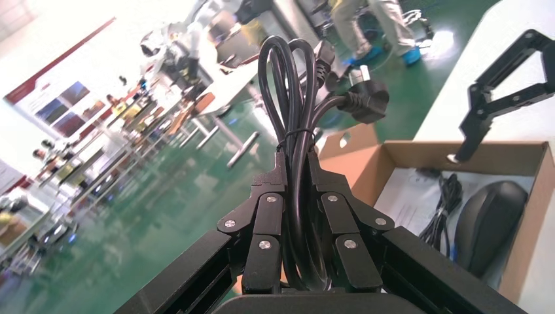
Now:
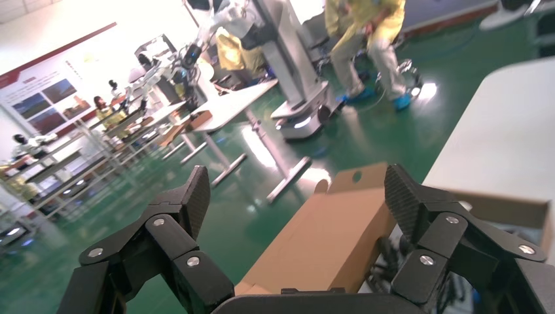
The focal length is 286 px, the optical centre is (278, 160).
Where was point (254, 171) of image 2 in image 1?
[268, 148]
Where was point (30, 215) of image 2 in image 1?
[69, 213]
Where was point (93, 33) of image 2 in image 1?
[96, 31]
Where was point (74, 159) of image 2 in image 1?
[99, 157]
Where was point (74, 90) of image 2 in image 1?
[87, 91]
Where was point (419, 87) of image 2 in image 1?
[431, 38]
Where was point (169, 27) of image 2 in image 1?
[167, 10]
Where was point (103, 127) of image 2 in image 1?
[120, 123]
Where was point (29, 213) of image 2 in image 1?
[67, 212]
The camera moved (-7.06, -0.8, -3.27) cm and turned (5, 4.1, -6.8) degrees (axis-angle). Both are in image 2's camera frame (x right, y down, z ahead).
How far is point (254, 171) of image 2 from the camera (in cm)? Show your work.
Same point in image 1: (268, 148)
Lens distortion: small
With the camera's turn undone = (268, 148) rotated by (-5, -4.1, 6.8) degrees = (247, 171)
Parallax in x = 247 - 254 = -7 px, too small to triangulate
Depth by eye ≈ 281.9 cm
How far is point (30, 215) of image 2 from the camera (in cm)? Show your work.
Same point in image 1: (69, 213)
Lens distortion: small
With the camera's turn undone = (69, 213) rotated by (-5, -4.1, 6.8) degrees = (25, 215)
Parallax in x = 25 - 30 = -5 px, too small to triangulate
Depth by eye ≈ 543.1 cm
